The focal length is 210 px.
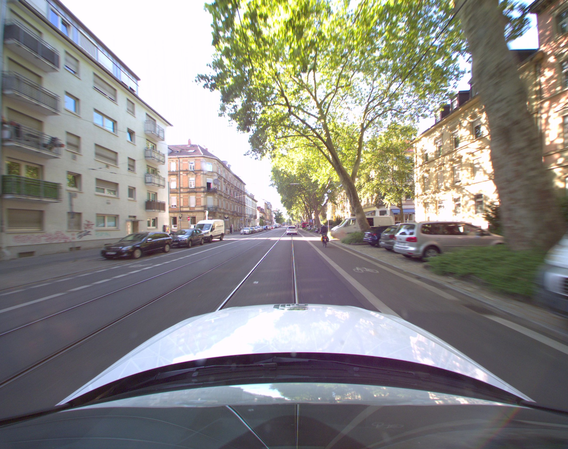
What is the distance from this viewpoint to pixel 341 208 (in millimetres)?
71925

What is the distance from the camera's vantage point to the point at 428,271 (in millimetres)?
6780

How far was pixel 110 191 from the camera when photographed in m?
18.1

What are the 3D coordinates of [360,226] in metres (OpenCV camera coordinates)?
(5.99, 0.24, 17.62)

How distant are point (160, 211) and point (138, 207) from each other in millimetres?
2311

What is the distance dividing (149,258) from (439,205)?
28.6 meters

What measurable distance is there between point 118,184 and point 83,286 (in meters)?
16.3

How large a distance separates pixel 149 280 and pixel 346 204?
6345 centimetres

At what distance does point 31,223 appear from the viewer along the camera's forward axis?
1252cm

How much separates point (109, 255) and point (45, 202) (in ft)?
20.0

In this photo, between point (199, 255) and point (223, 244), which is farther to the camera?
point (223, 244)

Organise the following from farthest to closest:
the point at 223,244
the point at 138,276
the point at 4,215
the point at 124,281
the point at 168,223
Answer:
the point at 168,223, the point at 223,244, the point at 4,215, the point at 138,276, the point at 124,281

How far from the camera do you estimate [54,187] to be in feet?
42.3

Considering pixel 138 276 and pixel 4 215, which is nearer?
pixel 138 276

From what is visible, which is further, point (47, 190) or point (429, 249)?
point (47, 190)

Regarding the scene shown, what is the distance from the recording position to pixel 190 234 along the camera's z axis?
18275 mm

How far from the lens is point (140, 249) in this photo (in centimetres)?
1225

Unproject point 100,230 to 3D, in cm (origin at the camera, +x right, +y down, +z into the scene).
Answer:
(-1478, 54, 1673)

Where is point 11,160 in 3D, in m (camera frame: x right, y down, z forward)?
(-15.23, -3.38, 11.68)

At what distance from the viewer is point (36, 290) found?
5958 mm

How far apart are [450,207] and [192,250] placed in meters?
25.6

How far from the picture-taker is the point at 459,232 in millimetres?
8379

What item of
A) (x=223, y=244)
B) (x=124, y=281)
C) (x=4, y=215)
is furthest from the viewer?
(x=223, y=244)
